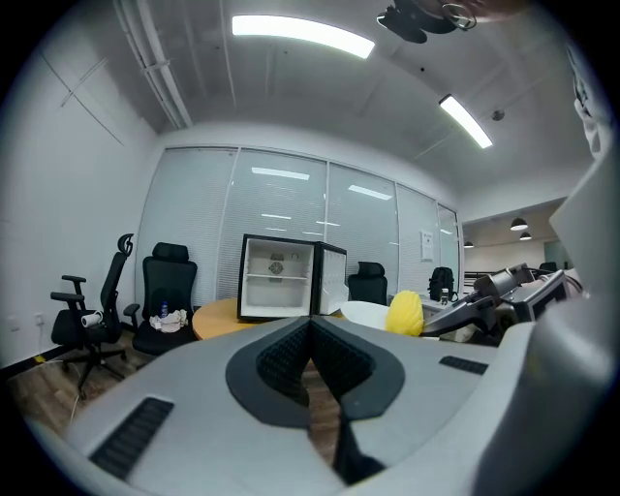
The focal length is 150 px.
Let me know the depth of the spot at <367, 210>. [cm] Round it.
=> The range from the camera to the spot at <367, 210> is 172 centimeters.
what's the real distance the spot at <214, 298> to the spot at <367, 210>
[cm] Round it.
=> The spot at <367, 210> lies at a distance from the spot at <214, 298> of about 195 centimeters.
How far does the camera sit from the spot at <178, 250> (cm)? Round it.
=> The camera is separated from the spot at <178, 250> by 108 centimeters.
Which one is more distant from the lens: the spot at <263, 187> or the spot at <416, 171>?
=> From the camera's viewpoint, the farther of the spot at <263, 187> and the spot at <416, 171> is the spot at <416, 171>.
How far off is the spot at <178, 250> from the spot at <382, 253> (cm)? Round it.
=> The segment joining the spot at <382, 253> and the spot at <178, 250> has a length of 220 centimeters.
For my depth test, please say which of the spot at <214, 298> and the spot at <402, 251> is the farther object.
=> For the spot at <214, 298> versus the spot at <402, 251>, the deeper object is the spot at <402, 251>.
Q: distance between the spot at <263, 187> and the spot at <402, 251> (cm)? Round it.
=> The spot at <263, 187> and the spot at <402, 251> sit about 193 centimeters from each other.
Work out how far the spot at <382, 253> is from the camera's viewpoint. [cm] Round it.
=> The spot at <382, 253> has a depth from the camera of 170 centimeters.
